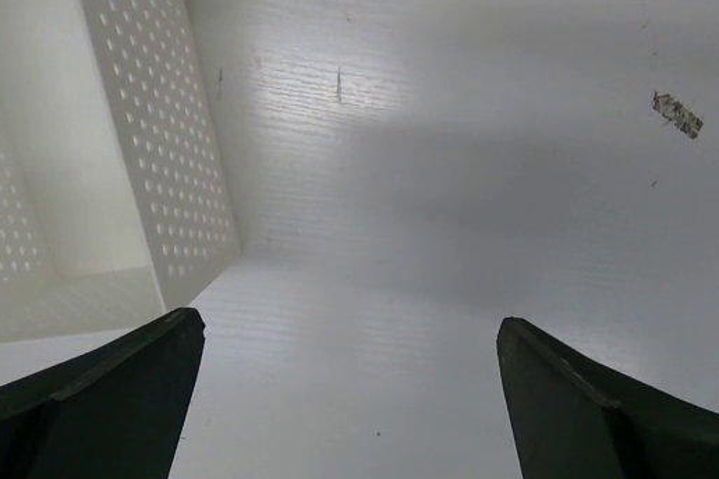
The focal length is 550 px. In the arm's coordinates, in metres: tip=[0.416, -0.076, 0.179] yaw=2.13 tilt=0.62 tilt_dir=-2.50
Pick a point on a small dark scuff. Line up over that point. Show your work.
Small dark scuff: at (673, 112)
Going straight down, the gripper lands at: (378, 217)
Offset right in the image ≈ 0.151 m
Offset up in the image ≈ 0.058 m
Image right, in the arm's axes = (cos(yaw), sin(yaw)) = (cos(2.13), sin(2.13)) = (-0.531, 0.848)
Image up, in the arm's axes = (-sin(yaw), cos(yaw)) = (-0.848, -0.531)
Move = offset right × image right + offset up × image up = 0.151 × (-0.531, 0.848) + 0.058 × (-0.848, -0.531) = (-0.129, 0.097) m
Target = tip + move = (0.416, -0.076) + (-0.129, 0.097) = (0.287, 0.021) m
Length of the move = √((-0.129)² + 0.097²) = 0.161 m
Already lined up (within 0.02 m)? 0.161 ≥ 0.02, so no
